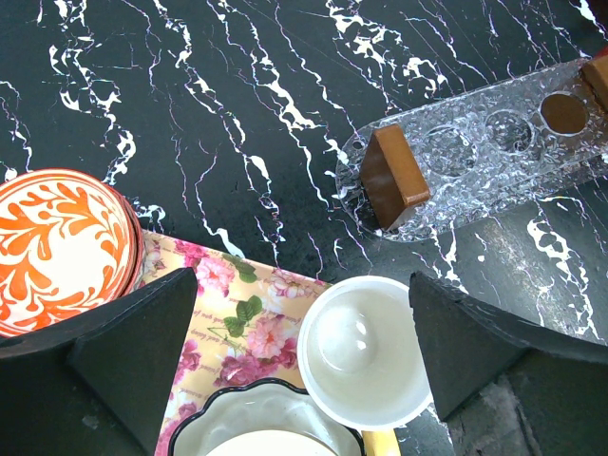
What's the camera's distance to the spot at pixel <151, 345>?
Roughly 4.2 inches.

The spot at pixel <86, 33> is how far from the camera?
Roughly 14.5 inches.

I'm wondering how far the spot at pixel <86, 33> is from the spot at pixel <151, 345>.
Roughly 15.3 inches.

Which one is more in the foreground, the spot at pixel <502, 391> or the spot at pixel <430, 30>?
The spot at pixel <502, 391>.

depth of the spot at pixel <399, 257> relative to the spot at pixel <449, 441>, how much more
Roughly 8.3 inches.

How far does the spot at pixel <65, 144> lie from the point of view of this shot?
Roughly 13.4 inches.

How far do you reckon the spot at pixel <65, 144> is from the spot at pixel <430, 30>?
Roughly 14.6 inches.

